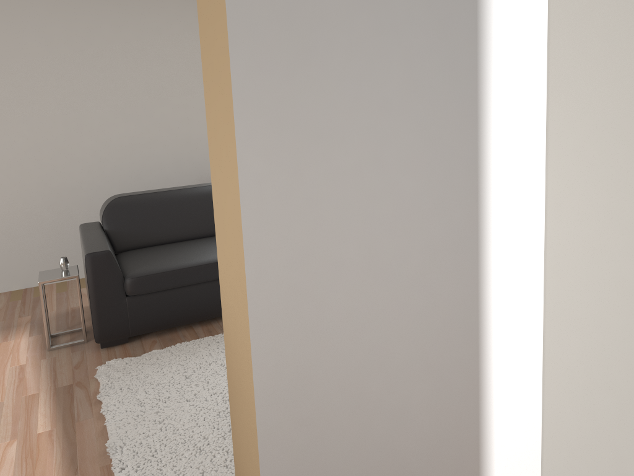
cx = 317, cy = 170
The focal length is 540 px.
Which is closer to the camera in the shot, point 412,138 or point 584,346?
point 584,346

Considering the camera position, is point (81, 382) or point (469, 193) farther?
point (81, 382)

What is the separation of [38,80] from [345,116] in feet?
13.4

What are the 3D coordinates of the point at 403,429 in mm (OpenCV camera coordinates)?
(241, 720, 1518)

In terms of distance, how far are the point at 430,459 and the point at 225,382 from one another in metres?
1.65

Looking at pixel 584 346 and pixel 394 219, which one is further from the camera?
pixel 394 219

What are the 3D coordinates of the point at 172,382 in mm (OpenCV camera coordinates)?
(-795, 1162, 2995)

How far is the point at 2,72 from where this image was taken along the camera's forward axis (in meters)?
4.44

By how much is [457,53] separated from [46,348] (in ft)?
11.0

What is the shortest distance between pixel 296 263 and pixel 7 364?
2936 mm

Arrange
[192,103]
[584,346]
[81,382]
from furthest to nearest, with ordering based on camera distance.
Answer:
[192,103], [81,382], [584,346]

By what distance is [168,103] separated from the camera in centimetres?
503

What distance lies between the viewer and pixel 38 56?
4533 mm

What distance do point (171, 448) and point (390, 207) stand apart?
176cm

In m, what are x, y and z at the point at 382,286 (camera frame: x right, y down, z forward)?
(0.17, 0.30, 1.43)

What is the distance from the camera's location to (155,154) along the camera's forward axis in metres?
5.03

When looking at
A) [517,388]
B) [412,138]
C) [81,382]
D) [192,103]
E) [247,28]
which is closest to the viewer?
[247,28]

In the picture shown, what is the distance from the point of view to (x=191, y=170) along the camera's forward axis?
5.19 m

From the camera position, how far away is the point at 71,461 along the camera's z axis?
244 centimetres

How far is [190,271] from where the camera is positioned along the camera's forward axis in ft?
11.9

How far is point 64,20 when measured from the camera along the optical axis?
4585mm

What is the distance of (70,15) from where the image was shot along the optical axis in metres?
4.60

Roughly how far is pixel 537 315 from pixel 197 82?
4.08 metres
